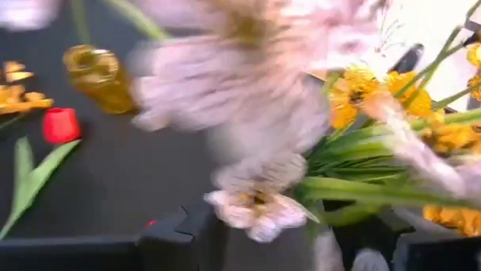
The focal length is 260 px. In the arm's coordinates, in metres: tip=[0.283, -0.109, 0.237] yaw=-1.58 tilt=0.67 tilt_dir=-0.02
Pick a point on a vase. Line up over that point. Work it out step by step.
Vase: at (99, 78)
Going straight down, the gripper lands at: (284, 183)
Offset right in the image ~ -0.203 m
Offset up in the image ~ 0.149 m
Image right, in the arm's axes = (cos(yaw), sin(yaw)) = (cos(-1.58), sin(-1.58)) = (-0.009, -1.000)
Image up, in the arm's axes = (-sin(yaw), cos(yaw)) = (1.000, -0.009)
Move = offset right * image right + offset up * image up = -0.203 * (-0.009, -1.000) + 0.149 * (1.000, -0.009) = (0.151, 0.202) m
New position = tip + move = (0.283, -0.109) + (0.151, 0.202) = (0.434, 0.093) m
Distance to move = sqrt(0.151**2 + 0.202**2) = 0.252 m
Lined up already (within 0.02 m)? 0.252 >= 0.02, so no
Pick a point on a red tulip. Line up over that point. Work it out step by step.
Red tulip: at (60, 124)
Going straight down, the gripper lands at: (284, 183)
Offset right in the image ~ -0.273 m
Offset up in the image ~ 0.106 m
Image right, in the arm's axes = (cos(yaw), sin(yaw)) = (cos(-1.58), sin(-1.58)) = (-0.009, -1.000)
Image up, in the arm's axes = (-sin(yaw), cos(yaw)) = (1.000, -0.009)
Move = offset right * image right + offset up * image up = -0.273 * (-0.009, -1.000) + 0.106 * (1.000, -0.009) = (0.108, 0.272) m
New position = tip + move = (0.283, -0.109) + (0.108, 0.272) = (0.391, 0.163) m
Distance to move = sqrt(0.108**2 + 0.272**2) = 0.293 m
Lined up already (within 0.02 m)? 0.293 >= 0.02, so no
